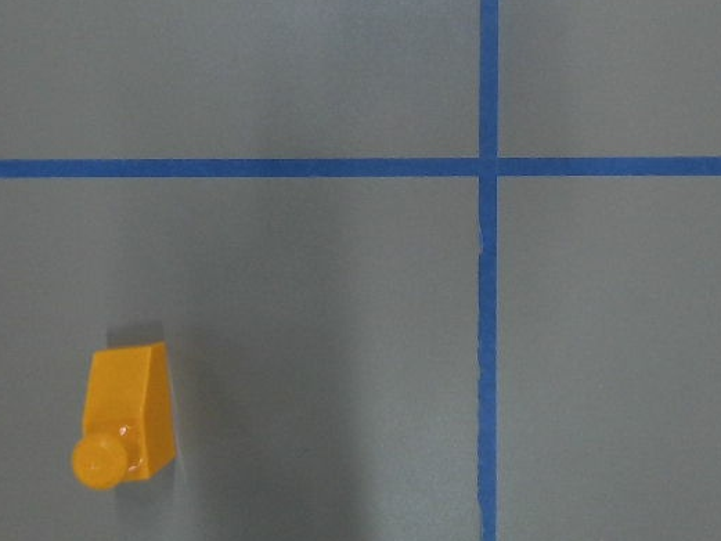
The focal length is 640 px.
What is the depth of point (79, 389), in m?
0.349
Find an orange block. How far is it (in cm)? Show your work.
Location: (126, 444)
Endpoints: (114, 348), (126, 481)
Size in pixels = √((126 − 114)² + (481 − 348)²) = 134 px
Physical size ≈ 6.6 cm
Distance = focal length × physical size / size in pixels = 640 × 6.6 / 134 = 31.5 cm
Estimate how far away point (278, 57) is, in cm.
34.6
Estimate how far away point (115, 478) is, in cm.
29.3
